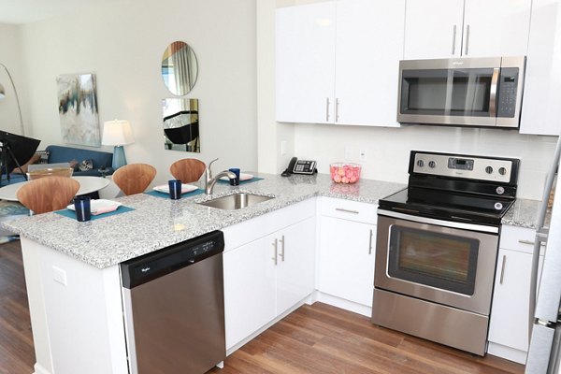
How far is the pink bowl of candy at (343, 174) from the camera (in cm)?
332.8
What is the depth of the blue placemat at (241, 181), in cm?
340.8
